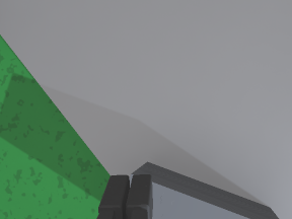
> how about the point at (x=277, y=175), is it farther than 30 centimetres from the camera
nope
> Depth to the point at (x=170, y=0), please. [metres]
0.177 metres
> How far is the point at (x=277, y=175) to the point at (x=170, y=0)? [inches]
4.4 inches
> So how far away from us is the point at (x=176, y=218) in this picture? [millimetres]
132 millimetres
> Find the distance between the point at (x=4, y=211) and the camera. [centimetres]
19.2 centimetres
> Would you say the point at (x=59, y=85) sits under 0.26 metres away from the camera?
yep
